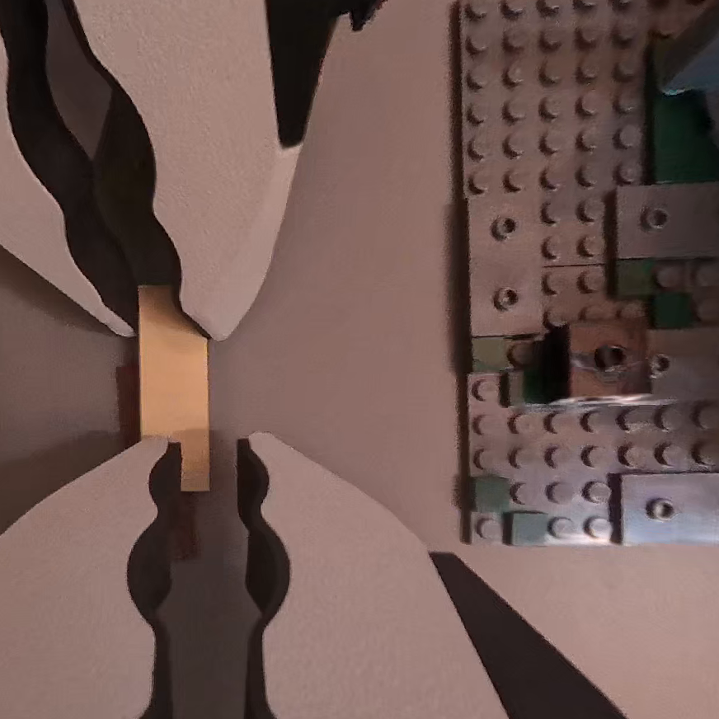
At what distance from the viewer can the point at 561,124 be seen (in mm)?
180

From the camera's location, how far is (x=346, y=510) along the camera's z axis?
0.10 meters

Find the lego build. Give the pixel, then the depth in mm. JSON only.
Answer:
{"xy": [634, 294], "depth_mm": 174}

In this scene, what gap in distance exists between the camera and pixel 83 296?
13.6 cm

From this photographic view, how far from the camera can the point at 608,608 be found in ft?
0.54

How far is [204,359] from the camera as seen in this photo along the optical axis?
0.15m

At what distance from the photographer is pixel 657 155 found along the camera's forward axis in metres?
0.18

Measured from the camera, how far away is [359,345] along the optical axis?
0.17m

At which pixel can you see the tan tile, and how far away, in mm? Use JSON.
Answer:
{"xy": [171, 380], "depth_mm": 150}
